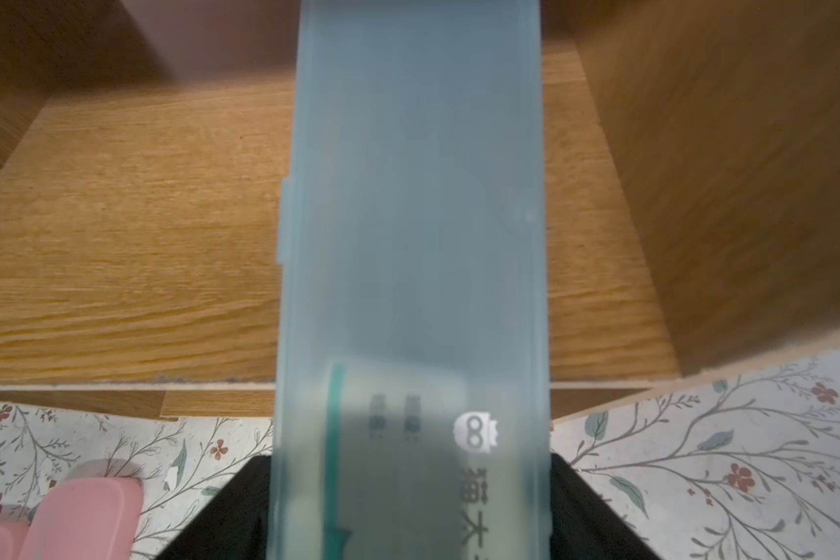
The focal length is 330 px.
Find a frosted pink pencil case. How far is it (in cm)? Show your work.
Location: (79, 540)
Opposite edges: (28, 532), (134, 532)
Size in the image = 134 - 28 = 106 px
True size: about 7.9 cm
Distance from the camera = focal length * true size / size in the image = 330 * 7.9 / 106 = 24.6 cm
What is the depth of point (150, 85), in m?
0.19
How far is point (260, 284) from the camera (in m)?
0.13
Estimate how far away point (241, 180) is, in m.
0.15
